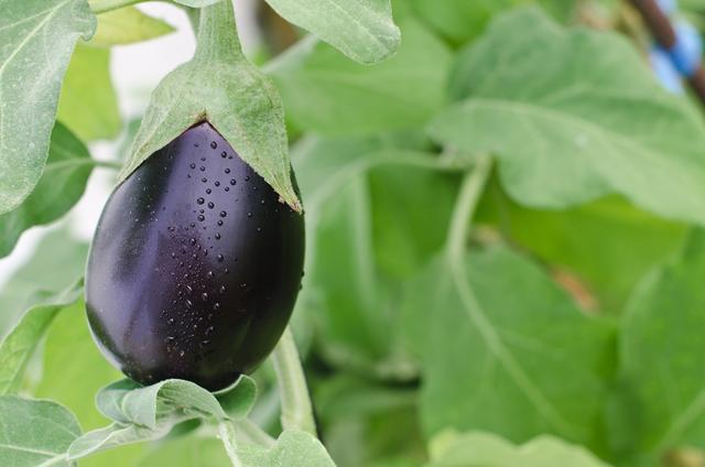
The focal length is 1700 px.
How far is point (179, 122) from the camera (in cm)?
74.3
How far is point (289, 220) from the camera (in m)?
0.749
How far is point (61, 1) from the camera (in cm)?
74.0
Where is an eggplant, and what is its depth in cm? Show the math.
Location: (194, 265)
Edge pixels: (167, 378), (220, 136)
Span in pixels = √((220 - 167)² + (378 - 136)²) = 248 px
Actual span ≈ 10.8 cm
Distance from the camera = focal length · actual span / span in pixels = 1700 · 10.8 / 248 = 74.0 cm
